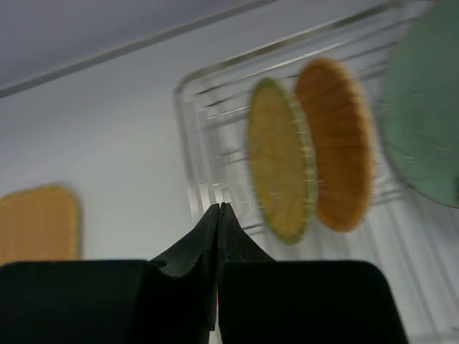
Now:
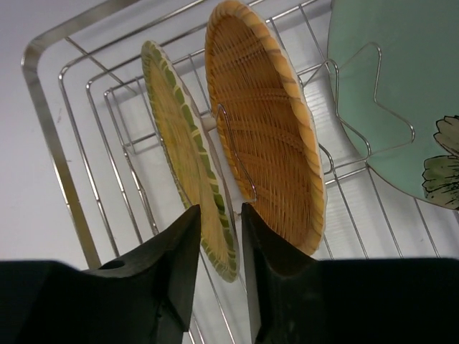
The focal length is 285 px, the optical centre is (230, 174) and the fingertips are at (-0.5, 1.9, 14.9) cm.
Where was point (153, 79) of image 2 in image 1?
[255, 107]
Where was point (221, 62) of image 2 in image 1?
[303, 98]
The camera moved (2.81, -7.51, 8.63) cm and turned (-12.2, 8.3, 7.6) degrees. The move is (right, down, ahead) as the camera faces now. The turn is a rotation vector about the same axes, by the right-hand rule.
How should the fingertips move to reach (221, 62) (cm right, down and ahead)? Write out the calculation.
Same point in image 1: (303, 98)
Lens distortion: small
Without the rotation = (303, 98) rotated by (12.2, -8.3, -7.6) degrees = (249, 24)
Shift in y = 24 - 62 = -38 px
Pixels from centre = 24 - 174 = -150 px
Depth = (focal length * move down - pixels from centre * move ahead) / shift = (285 * (-7.51) - (-150) * 8.63) / (-38) = (-2140.35 - (-1294.5)) / (-38) = -845.85 / (-38) = 22.3 cm
Right of the camera = (x - centre x) * depth / focal length = (221 - 230) * 22.3 / 285 = -0.7 cm
Down from the camera = (y - centre y) * depth / focal length = (62 - 174) * 22.3 / 285 = -8.8 cm
Offset = (right, down, depth) - fingertips = (-0.7, -8.8, 22.3) - (-0.5, 1.9, 14.9) = (-0.2, -10.7, 7.4) cm
Would the fingertips close on that exact spot? no
